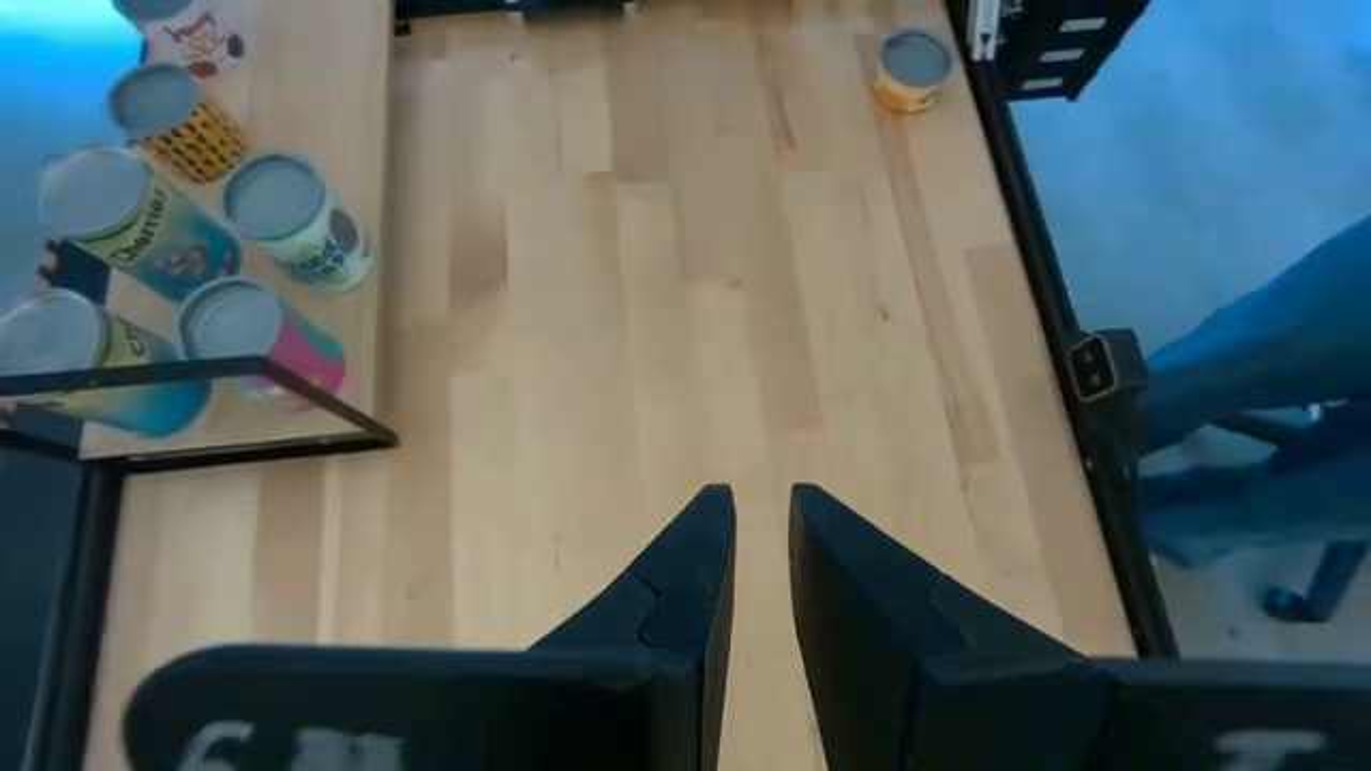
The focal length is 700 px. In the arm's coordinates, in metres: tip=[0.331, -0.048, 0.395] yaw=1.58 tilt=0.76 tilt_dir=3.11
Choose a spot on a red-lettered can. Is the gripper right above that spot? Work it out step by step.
Red-lettered can: pixel (240, 322)
Where the gripper would land: (689, 651)
Gap right in the picture ≈ -0.272 m
Gap up in the picture ≈ 0.176 m
Picture right, in the arm's axes = (cos(yaw), sin(yaw)) = (cos(1.58), sin(1.58)) = (-0.009, 1.000)
Picture up, in the arm's axes = (-sin(yaw), cos(yaw)) = (-1.000, -0.009)
Move = gap right * picture right + gap up * picture up = -0.272 * (-0.009, 1.000) + 0.176 * (-1.000, -0.009) = (-0.174, -0.274) m
New position = tip + move = (0.331, -0.048) + (-0.174, -0.274) = (0.157, -0.322) m
Distance to move = sqrt((-0.174)^2 + (-0.274)^2) = 0.325 m
Lined up (within 0.02 m)? 0.325 >= 0.02, so no
